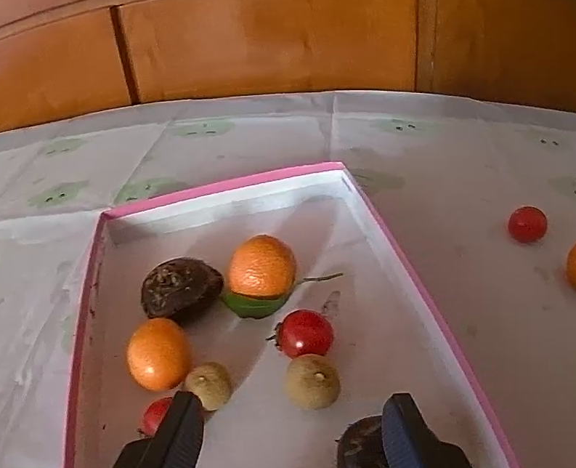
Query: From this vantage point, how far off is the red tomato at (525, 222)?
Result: 29.4 cm
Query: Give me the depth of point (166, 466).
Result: 8.0 cm
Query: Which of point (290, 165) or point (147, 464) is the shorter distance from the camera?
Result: Point (147, 464)
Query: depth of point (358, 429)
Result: 17.4 cm
